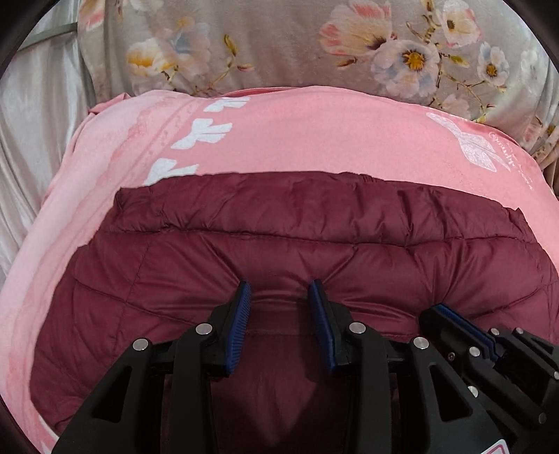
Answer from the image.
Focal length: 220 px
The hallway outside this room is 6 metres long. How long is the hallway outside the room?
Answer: 6 metres
how far away is the dark red quilted puffer jacket @ (280, 238) from the camera in this shot
Answer: approximately 0.134 metres
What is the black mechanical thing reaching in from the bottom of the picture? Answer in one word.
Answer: Gripper
From the camera, how far is the pink blanket @ (314, 133)?
Answer: approximately 0.326 metres
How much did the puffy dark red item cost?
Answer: The photo can't show that.
What depth would a depth sensor at the camera report for the surface at (343, 179)?
Answer: approximately 0.165 metres
Need depth of the surface at (427, 311) from the camera.
Answer: approximately 0.102 metres
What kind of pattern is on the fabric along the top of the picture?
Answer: It has a pattern of large flowers with small stems and leaves.
